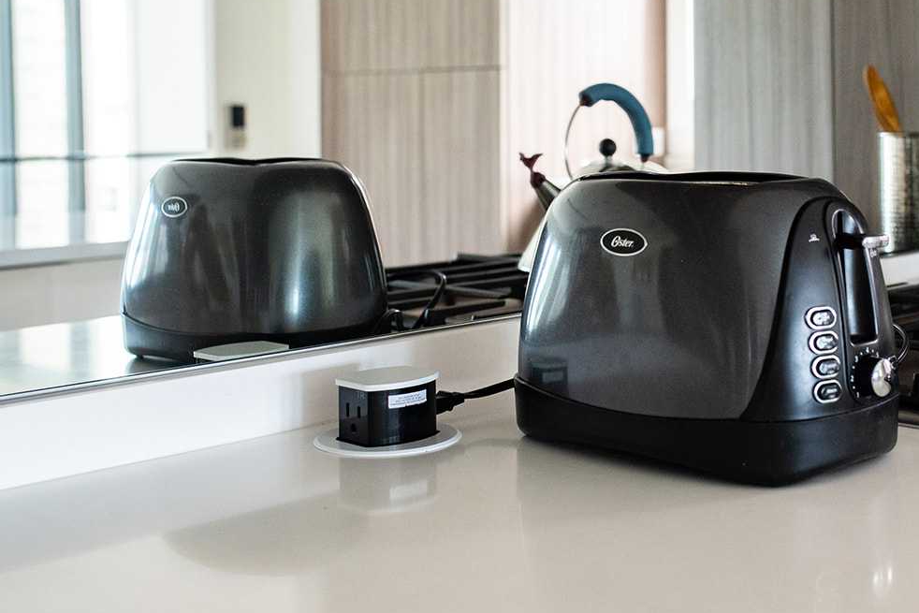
- how far is it point x=288, y=180 to the black toaster at x=710, y=324
Round it.
- roughly 0.3 meters
- Does the black toaster at x=710, y=324 sit beyond the 0.6 meters mark from the camera? Yes or no?
- yes
- Range to point x=659, y=463? Round it.
- 1.5 meters or so.
- What's the depth of point x=564, y=377 in this frame? Round it.
- That's 1.5 meters.
